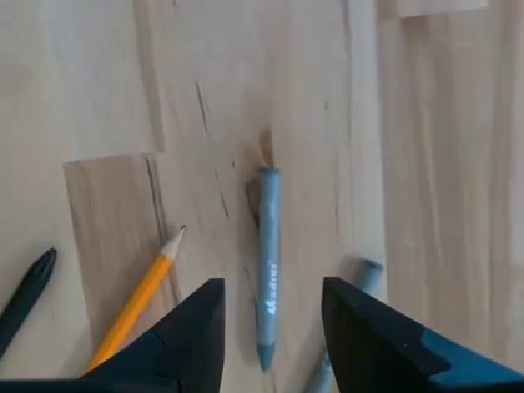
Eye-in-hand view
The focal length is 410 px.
To center the black pen at [11, 313] on the tool axis, the gripper moves 10.9 cm left and 4.1 cm down.
To center the orange pencil at [135, 300] on the tool axis, the gripper moves 5.5 cm left and 3.5 cm down.
Along the camera's viewing axis, the grey crayon at [266, 267] is 17.1 cm out.
